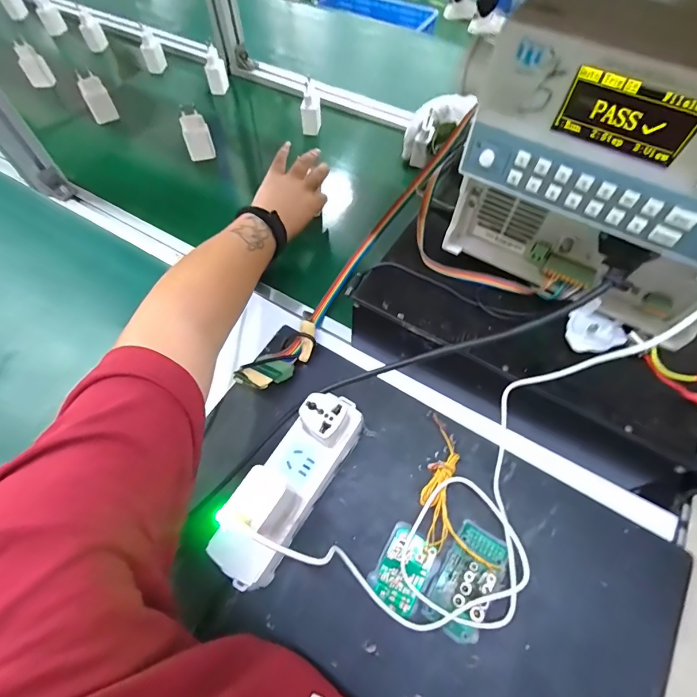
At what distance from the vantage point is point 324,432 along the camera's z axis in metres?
0.33

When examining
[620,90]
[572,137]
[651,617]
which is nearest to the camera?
[620,90]

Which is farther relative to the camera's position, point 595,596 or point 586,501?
point 586,501

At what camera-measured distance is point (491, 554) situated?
0.33 metres

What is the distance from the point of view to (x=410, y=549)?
331mm

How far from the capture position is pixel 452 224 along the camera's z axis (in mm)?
347

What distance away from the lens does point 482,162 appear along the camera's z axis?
25.0 cm

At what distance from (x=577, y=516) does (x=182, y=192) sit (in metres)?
0.76

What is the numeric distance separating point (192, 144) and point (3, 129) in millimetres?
230

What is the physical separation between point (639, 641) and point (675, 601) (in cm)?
4.9

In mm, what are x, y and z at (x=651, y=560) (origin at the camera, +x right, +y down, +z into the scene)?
(260, 182, 330)

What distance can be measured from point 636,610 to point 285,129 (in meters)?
1.02

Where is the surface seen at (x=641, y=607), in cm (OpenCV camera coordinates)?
(23.8, 21.0, 31.2)

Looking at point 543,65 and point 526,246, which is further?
point 526,246

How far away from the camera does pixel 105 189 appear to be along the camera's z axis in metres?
0.65

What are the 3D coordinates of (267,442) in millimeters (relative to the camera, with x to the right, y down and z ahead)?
(-75, 88, 357)

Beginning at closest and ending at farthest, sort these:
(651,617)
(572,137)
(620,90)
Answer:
1. (620,90)
2. (572,137)
3. (651,617)

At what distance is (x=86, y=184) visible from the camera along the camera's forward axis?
638mm

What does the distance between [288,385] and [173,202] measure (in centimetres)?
48.9

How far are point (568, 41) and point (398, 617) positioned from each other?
397mm

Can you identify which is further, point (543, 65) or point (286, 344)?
point (286, 344)

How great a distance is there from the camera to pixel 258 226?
409 millimetres

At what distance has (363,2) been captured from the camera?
1.40m
